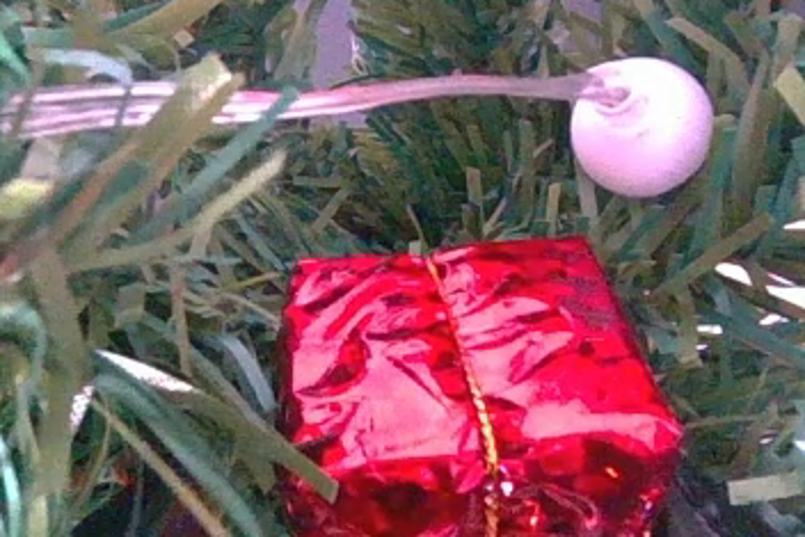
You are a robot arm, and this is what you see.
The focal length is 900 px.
Operator: Would you say the white bead seen at (641, 129) is less than 9.2 centimetres from the gripper's fingertips? Write 1 for yes and 0 for no.
Robot: 1
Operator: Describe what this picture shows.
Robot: A shiny red gift-box ornament tied with gold cord sits among green artificial tree branches, with a round white ball on a clear strand above it.
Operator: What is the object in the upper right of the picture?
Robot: A round white ball
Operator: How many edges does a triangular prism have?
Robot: Nine
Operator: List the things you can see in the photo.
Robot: Shiny wrapped box, gold cord, white ball, clear strand, green artificial branches
